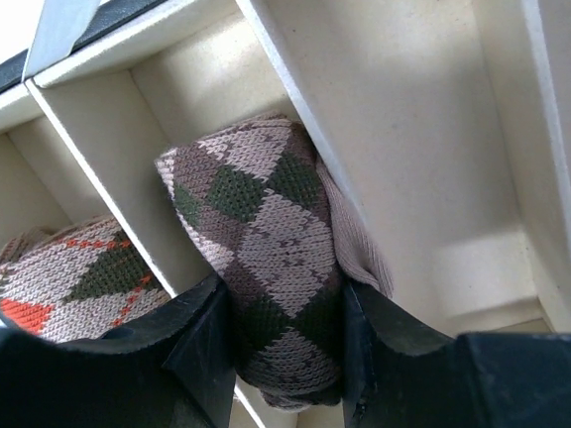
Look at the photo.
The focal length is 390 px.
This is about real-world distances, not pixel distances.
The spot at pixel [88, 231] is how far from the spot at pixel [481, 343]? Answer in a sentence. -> It's about 11.5 centimetres.
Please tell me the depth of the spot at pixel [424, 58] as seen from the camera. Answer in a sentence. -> The camera is 12.5 centimetres from the spot at pixel [424, 58].
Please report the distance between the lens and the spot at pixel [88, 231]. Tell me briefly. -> Roughly 11.9 centimetres from the viewpoint.
